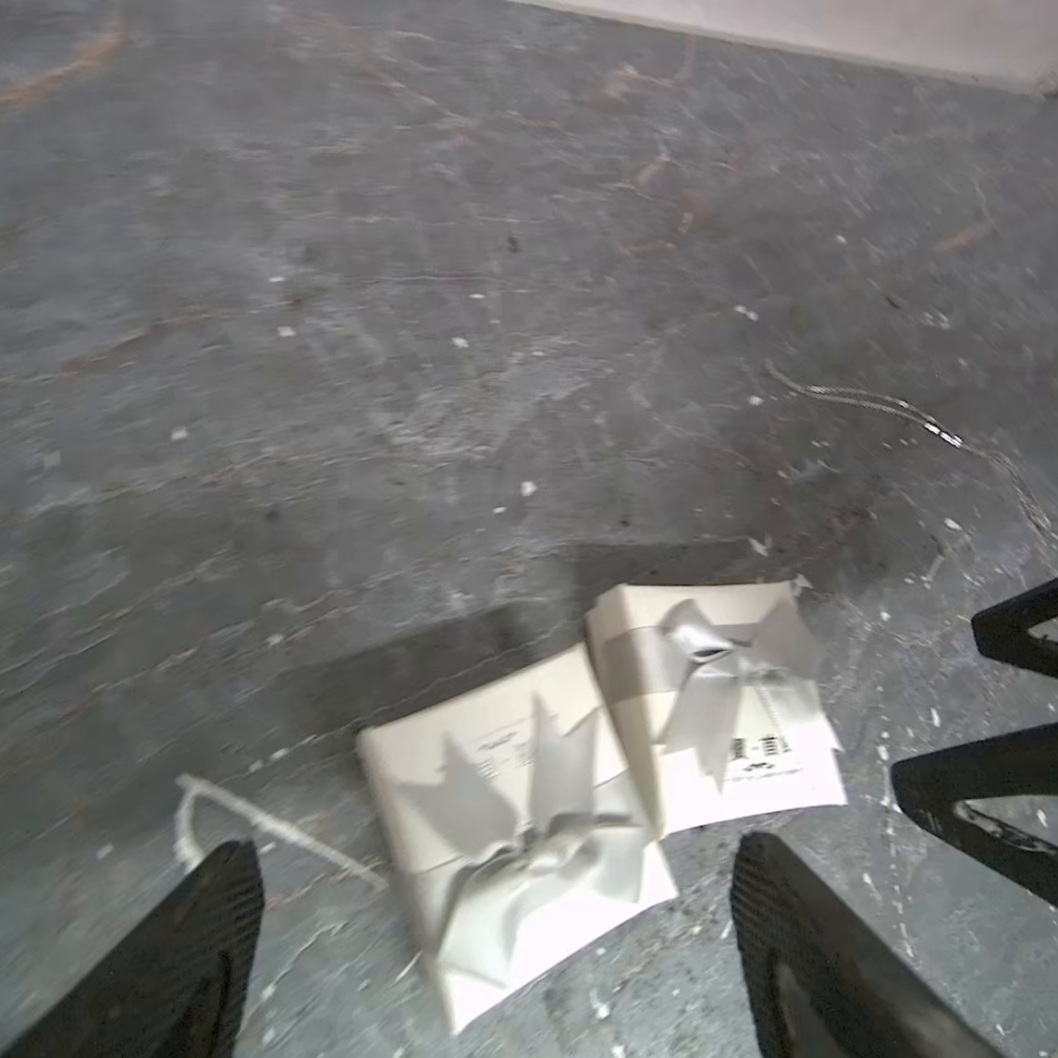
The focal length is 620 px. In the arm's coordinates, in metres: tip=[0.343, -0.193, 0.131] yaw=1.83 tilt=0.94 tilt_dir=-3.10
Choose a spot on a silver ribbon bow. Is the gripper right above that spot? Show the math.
Silver ribbon bow: at (576, 845)
Where the gripper would land: (414, 862)
Offset right in the picture ≈ 0.044 m
Offset up in the picture ≈ 0.004 m
Picture right, in the arm's axes = (cos(yaw), sin(yaw)) = (cos(1.83), sin(1.83)) = (-0.256, 0.967)
Picture up, in the arm's axes = (-sin(yaw), cos(yaw)) = (-0.967, -0.256)
Move = offset right × picture right + offset up × picture up = 0.044 × (-0.256, 0.967) + 0.004 × (-0.967, -0.256) = (-0.015, 0.042) m
New position = tip + move = (0.343, -0.193) + (-0.015, 0.042) = (0.328, -0.151) m
Distance to move = √((-0.015)² + 0.042²) = 0.045 m
Lined up (within 0.02 m)? 0.045 ≥ 0.02, so no
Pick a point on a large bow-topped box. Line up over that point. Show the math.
Large bow-topped box: at (514, 815)
Where the gripper would land: (414, 862)
Offset right in the picture ≈ 0.028 m
Offset up in the picture ≈ 0.011 m
Picture right, in the arm's axes = (cos(yaw), sin(yaw)) = (cos(1.83), sin(1.83)) = (-0.256, 0.967)
Picture up, in the arm's axes = (-sin(yaw), cos(yaw)) = (-0.967, -0.256)
Move = offset right × picture right + offset up × picture up = 0.028 × (-0.256, 0.967) + 0.011 × (-0.967, -0.256) = (-0.018, 0.024) m
New position = tip + move = (0.343, -0.193) + (-0.018, 0.024) = (0.325, -0.169) m
Distance to move = √((-0.018)² + 0.024²) = 0.030 m
Already lined up (within 0.02 m)? 0.030 ≥ 0.02, so no
